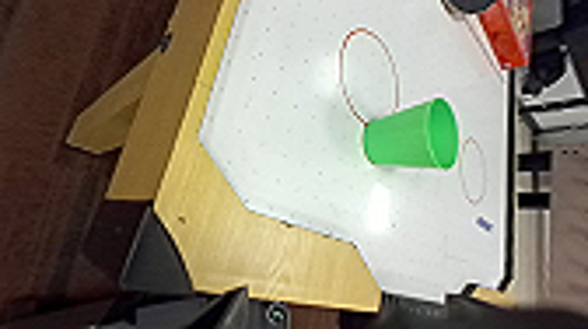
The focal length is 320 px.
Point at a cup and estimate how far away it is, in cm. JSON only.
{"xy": [414, 138], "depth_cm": 31.4}
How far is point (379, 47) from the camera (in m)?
0.41
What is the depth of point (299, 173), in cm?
30.2
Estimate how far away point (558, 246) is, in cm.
164.4
